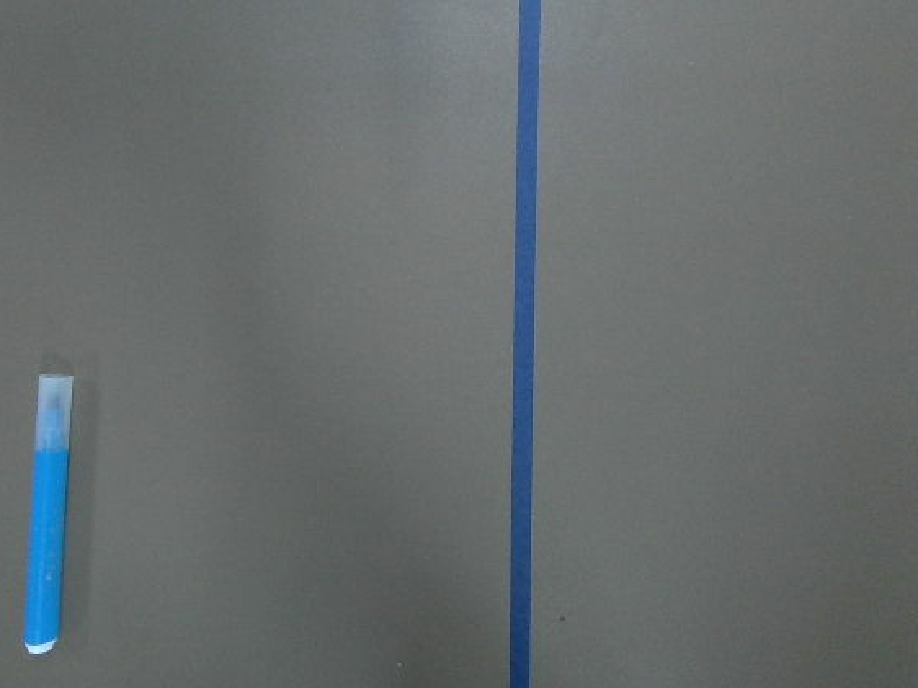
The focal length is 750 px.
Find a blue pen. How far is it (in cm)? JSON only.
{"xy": [56, 388], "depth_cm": 35.8}
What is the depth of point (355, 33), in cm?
36.4
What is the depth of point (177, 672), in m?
0.371
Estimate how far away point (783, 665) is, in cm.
37.5
